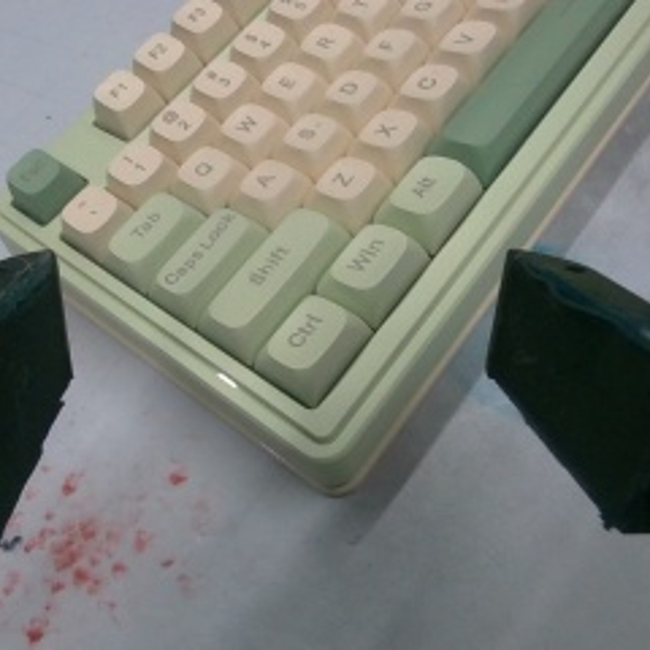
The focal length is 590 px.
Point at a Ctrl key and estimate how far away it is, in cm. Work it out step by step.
Location: (323, 334)
Edges: (282, 389), (342, 309)
Size in pixels = sqrt((342 - 282)^2 + (389 - 309)^2) = 100 px
True size ≈ 2.2 cm
Distance = focal length * true size / size in pixels = 590 * 2.2 / 100 = 13.0 cm
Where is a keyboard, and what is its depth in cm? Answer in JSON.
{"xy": [301, 171], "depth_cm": 15.8}
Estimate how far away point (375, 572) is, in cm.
12.8
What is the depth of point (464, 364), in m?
0.145
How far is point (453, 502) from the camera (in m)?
0.130
